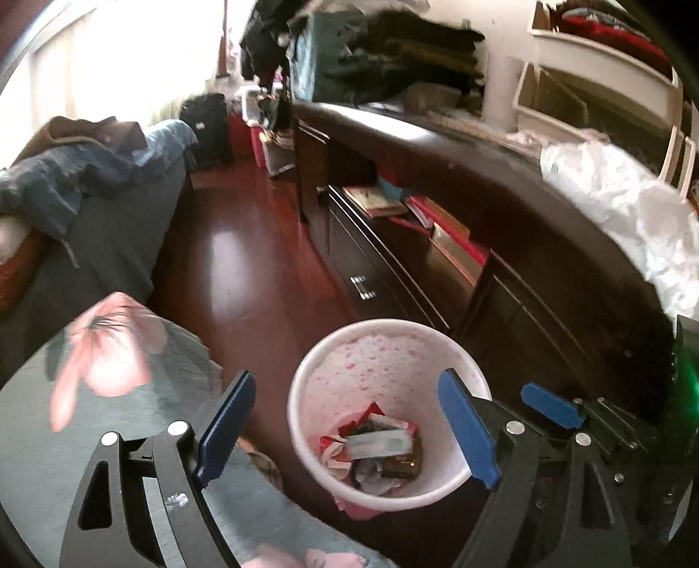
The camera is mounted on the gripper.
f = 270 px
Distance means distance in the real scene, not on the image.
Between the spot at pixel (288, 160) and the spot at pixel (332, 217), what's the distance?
118.4 centimeters
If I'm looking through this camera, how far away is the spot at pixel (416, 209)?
66.1 centimeters
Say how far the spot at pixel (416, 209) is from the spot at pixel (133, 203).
90.9 centimeters
